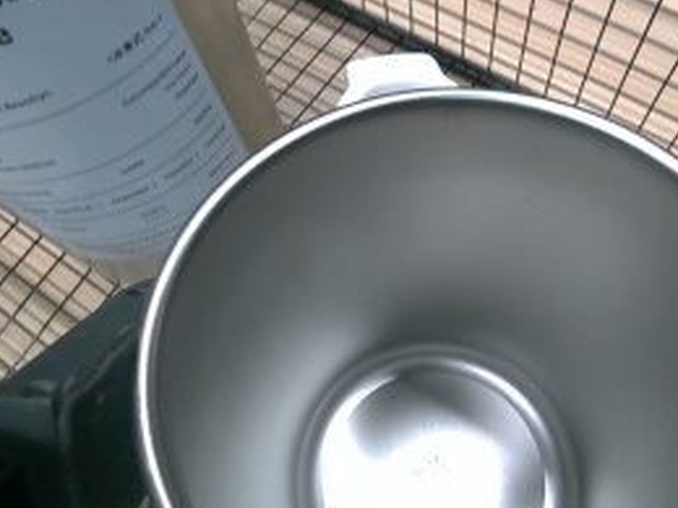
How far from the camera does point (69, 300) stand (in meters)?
0.22

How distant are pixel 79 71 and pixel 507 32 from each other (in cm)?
18.3

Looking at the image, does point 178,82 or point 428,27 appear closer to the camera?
point 178,82

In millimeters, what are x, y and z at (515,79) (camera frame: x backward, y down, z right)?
(-228, -73, 73)

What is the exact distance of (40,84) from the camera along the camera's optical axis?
0.12 meters

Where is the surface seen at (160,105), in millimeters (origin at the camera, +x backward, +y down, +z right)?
(-134, -34, -40)

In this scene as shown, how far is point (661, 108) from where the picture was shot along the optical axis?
213 millimetres

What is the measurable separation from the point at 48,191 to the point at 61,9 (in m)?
0.05

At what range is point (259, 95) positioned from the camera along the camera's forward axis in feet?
0.56

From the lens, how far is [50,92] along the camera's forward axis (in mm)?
117

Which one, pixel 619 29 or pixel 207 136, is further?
pixel 619 29

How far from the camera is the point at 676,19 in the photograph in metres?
0.23

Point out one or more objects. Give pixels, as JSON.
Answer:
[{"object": "steel cup", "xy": [483, 334]}]

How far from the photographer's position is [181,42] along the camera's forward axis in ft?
0.42

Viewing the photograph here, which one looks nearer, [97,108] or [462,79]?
[97,108]

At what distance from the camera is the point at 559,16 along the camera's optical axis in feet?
0.78

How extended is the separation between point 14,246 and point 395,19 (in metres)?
0.18
